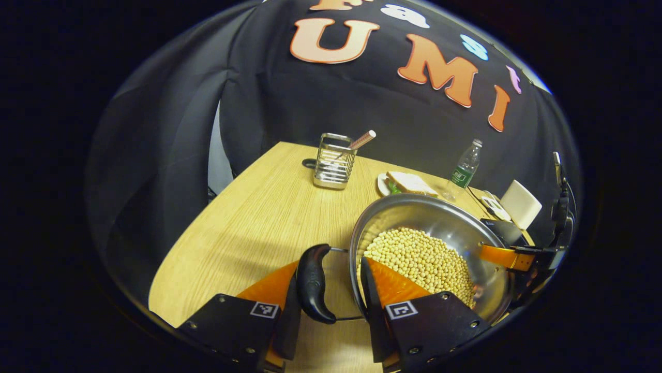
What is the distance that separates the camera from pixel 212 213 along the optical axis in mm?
186

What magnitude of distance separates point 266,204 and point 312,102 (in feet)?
1.561

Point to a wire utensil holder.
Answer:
(334,160)

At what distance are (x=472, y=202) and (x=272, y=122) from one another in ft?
2.745

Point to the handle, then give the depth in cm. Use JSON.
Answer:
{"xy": [312, 284], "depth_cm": 9.4}

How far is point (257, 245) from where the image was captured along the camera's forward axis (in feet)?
0.566

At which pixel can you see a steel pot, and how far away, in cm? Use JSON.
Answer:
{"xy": [440, 216], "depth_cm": 23.0}

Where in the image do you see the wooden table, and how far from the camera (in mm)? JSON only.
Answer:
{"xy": [247, 223], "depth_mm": 195}

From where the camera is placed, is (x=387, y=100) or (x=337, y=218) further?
(x=387, y=100)

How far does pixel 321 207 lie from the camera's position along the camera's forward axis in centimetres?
26.5

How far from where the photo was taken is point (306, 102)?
20.48 inches

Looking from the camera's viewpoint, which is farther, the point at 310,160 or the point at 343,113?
the point at 343,113

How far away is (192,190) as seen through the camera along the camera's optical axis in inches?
18.52

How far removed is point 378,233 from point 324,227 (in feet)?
0.254

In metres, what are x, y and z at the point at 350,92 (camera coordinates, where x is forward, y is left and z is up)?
(0.485, -0.065, 0.382)

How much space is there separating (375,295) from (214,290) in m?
0.154

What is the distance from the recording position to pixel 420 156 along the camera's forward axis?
0.603 meters

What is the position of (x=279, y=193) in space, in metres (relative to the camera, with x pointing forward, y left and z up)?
(0.268, 0.089, -0.008)

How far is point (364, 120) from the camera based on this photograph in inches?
21.42

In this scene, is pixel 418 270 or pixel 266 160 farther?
pixel 266 160

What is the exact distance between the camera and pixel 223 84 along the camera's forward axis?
1.255ft
